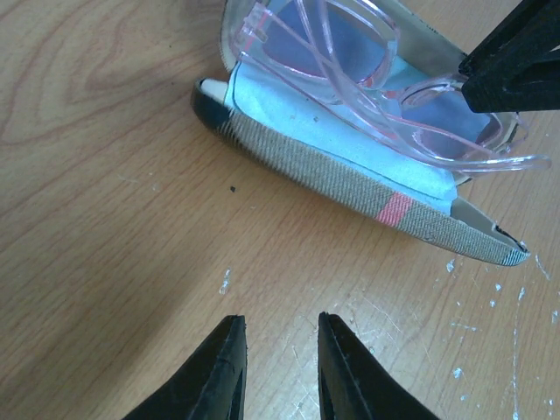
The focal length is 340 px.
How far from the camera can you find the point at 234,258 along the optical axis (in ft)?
0.448

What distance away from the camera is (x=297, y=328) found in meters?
0.142

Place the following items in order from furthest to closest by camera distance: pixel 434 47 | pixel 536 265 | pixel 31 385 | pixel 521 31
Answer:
pixel 536 265 → pixel 434 47 → pixel 521 31 → pixel 31 385

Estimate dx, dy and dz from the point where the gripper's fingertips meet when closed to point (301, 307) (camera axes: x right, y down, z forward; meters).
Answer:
(0.009, 0.006, 0.050)

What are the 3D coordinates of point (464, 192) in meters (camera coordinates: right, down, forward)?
(0.119, -0.012, 0.216)

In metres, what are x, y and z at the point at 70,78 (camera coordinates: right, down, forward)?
(-0.075, -0.048, 0.123)

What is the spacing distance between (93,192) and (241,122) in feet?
0.188

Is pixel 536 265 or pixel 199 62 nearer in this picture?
pixel 199 62

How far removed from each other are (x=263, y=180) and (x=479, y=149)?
4.17 inches

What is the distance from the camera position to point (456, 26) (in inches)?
10.01

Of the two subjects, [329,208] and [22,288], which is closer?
[22,288]

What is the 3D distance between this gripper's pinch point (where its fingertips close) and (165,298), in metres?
0.049

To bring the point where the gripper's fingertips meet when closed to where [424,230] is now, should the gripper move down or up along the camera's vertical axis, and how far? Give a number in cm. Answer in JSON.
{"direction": "up", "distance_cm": 2.8}

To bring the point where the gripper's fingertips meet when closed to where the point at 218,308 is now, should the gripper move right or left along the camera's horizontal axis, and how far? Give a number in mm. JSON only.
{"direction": "left", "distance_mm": 24}

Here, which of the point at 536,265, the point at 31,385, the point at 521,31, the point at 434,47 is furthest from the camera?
the point at 536,265

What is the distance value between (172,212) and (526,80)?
0.480ft

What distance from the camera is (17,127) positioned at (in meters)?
0.112

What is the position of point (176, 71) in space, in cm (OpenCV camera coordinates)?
(-4.2, -5.8, 14.2)

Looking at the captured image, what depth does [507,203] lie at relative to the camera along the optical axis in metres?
0.234

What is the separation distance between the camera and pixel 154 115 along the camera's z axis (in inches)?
5.28

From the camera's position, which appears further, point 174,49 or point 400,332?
point 400,332

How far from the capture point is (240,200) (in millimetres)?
143

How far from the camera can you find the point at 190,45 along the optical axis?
0.486ft

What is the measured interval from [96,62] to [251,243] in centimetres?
9.1

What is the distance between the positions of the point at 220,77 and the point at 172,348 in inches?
4.44

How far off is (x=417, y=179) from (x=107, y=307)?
145 mm

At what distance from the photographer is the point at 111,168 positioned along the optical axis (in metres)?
0.123
